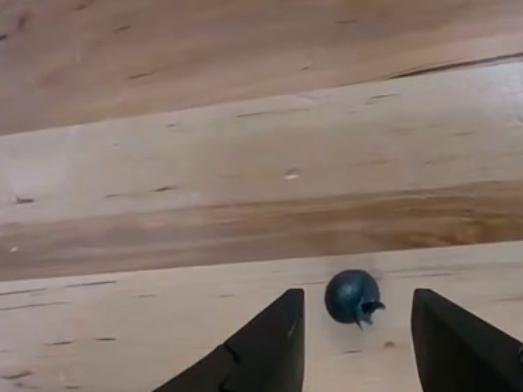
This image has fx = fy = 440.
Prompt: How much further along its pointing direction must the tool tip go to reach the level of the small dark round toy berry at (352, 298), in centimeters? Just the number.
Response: 0.8

